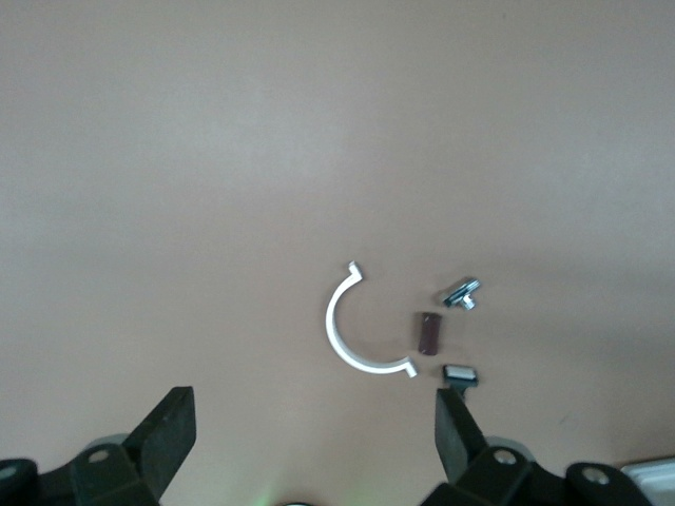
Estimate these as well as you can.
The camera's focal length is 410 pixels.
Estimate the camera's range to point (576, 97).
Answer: Approximately 559 mm.
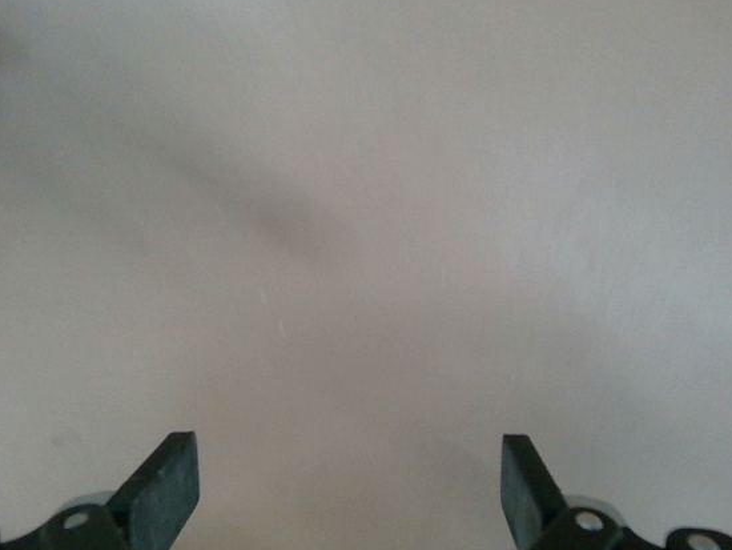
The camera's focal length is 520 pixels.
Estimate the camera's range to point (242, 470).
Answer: Approximately 368 mm.
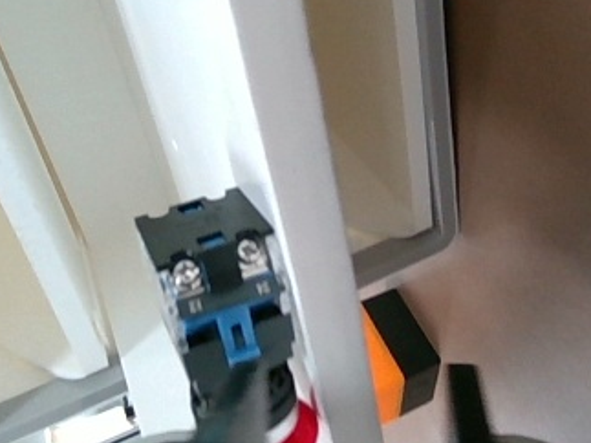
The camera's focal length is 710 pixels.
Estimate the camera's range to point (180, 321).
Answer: Approximately 174 mm.
